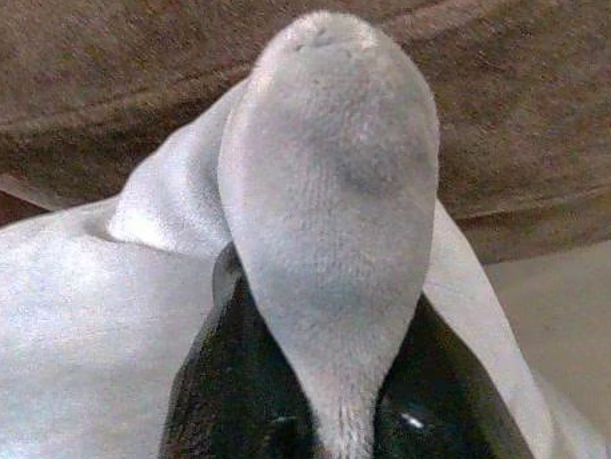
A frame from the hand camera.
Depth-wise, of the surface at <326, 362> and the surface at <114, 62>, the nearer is the surface at <326, 362>.
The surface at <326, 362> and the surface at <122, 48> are 0.11 metres apart.
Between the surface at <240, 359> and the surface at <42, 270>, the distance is 0.08 metres.
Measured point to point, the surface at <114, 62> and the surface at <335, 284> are 0.11 metres apart.
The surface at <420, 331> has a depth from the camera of 0.06 metres.
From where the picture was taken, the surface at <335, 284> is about 0.06 metres away.
